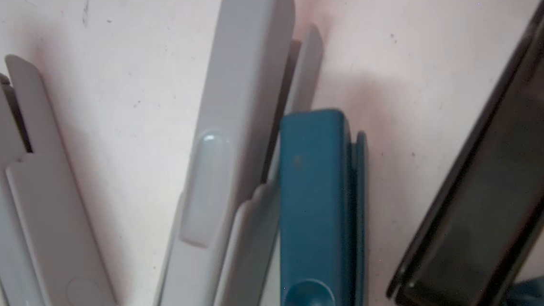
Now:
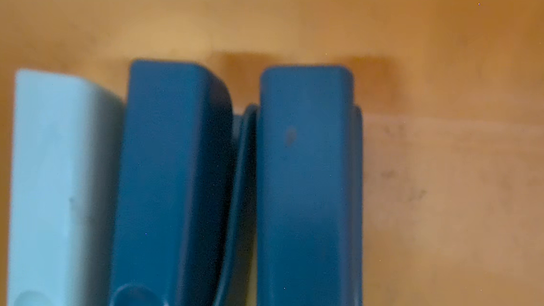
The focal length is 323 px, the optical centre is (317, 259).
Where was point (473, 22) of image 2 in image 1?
out of view
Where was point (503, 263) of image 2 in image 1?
out of view
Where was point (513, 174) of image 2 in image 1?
out of view
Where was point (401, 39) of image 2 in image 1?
out of view
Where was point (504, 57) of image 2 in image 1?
out of view
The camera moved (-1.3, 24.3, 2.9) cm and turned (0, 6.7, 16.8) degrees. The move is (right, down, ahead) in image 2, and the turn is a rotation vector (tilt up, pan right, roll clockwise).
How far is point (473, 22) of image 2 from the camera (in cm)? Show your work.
Same point in image 1: out of view, so can't triangulate
Depth ~ 7.4 cm
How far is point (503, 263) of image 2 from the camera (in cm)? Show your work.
Same point in image 1: out of view, so can't triangulate
Depth ~ 9.4 cm
